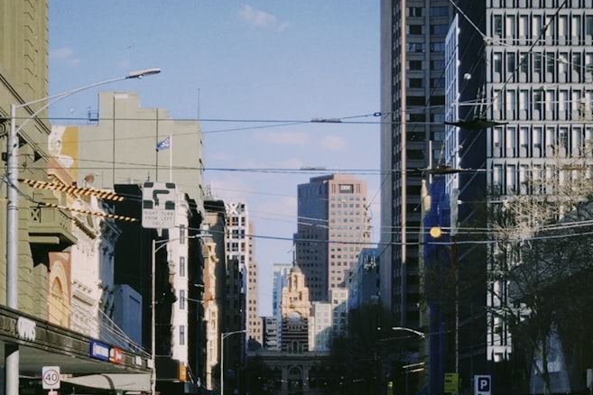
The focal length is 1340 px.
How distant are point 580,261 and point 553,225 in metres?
2.22

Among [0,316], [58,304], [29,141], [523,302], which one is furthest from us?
[523,302]

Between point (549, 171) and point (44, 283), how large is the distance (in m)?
34.1

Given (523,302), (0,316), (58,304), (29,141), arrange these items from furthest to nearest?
(523,302), (58,304), (29,141), (0,316)

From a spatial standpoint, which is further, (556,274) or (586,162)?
(586,162)

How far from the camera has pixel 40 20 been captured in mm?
49119

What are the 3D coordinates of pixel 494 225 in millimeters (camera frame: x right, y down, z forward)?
(9556, 1333, 65007)

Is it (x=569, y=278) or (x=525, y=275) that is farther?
(x=525, y=275)

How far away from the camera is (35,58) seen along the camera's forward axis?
4800 cm

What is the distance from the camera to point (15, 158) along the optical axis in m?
28.6

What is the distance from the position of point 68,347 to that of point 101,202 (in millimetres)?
37307

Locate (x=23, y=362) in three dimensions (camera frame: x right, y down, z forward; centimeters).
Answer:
(-888, 537, 4361)

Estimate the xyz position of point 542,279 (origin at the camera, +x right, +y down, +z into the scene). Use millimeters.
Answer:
(10806, 3584, 58941)

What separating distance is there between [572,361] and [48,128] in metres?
40.7

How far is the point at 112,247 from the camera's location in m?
75.4

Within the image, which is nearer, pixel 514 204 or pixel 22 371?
pixel 22 371

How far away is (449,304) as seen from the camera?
2799 inches

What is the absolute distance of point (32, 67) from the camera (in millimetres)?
47082

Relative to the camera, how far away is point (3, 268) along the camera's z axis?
4367 cm

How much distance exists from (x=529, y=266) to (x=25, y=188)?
2546cm

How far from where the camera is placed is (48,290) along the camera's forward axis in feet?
172

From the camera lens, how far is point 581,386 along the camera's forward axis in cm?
7857

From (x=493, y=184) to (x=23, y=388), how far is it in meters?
33.8
